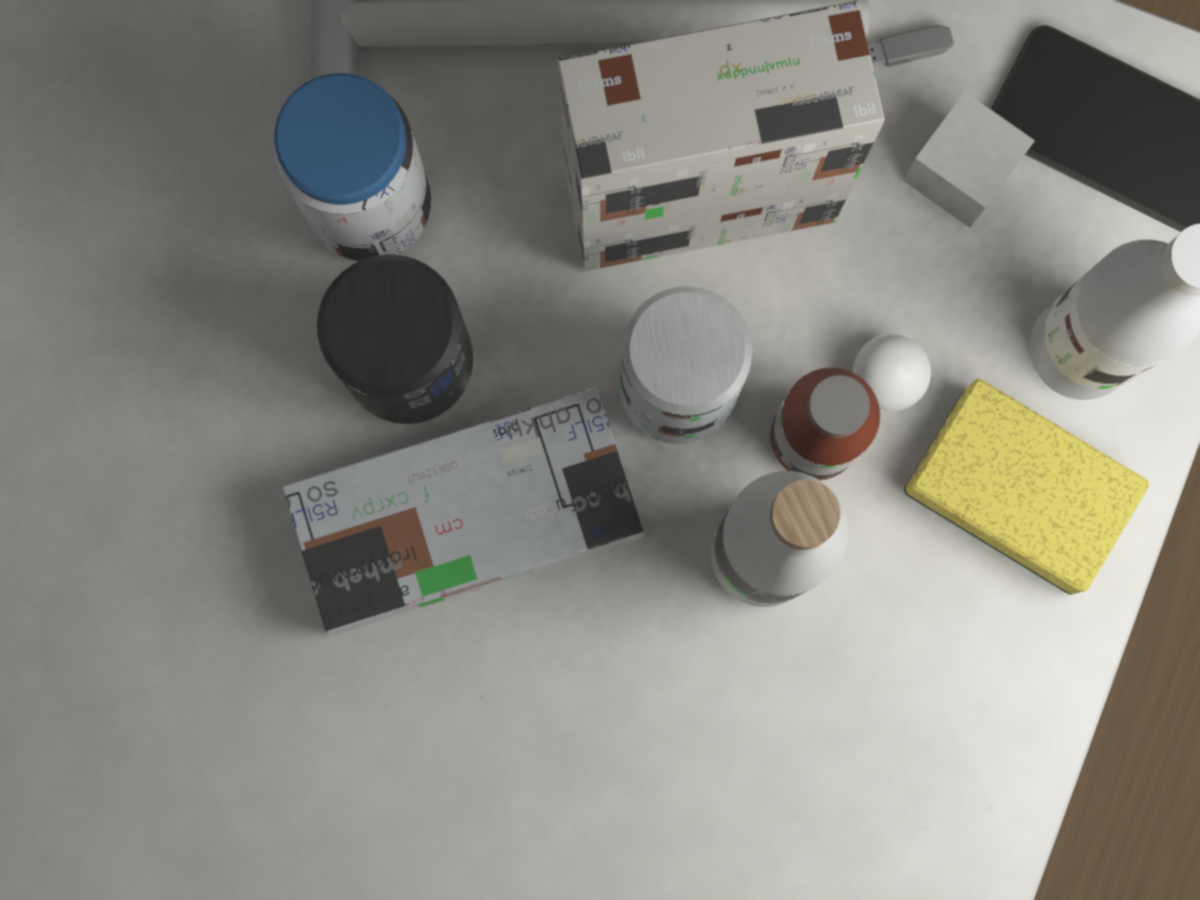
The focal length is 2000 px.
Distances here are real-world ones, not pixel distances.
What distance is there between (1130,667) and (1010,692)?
3.079ft

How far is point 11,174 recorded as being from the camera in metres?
1.143

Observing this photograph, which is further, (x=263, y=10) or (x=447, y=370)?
(x=263, y=10)

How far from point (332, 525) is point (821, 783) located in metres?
0.303

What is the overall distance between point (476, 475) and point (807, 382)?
0.188m

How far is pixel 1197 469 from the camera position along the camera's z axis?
2016mm

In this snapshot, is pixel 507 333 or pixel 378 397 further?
pixel 507 333

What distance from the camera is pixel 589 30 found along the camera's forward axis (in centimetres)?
113.1

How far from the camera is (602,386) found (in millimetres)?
1127

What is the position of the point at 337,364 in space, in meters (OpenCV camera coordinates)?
(-0.134, -0.044, 1.018)

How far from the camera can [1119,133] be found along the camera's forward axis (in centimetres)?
113.8

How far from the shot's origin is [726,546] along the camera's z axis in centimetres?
98.7

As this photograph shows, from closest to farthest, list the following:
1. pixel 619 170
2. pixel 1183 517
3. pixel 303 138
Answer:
pixel 619 170, pixel 303 138, pixel 1183 517

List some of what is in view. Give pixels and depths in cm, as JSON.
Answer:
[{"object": "jar", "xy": [352, 166], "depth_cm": 100.3}, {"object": "sponge", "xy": [1026, 487], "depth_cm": 108.7}]

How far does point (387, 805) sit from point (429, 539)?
0.150 meters

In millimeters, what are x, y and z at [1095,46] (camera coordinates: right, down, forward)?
(286, -233, 1153)

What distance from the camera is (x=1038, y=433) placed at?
1091mm

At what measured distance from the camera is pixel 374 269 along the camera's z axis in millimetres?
1024
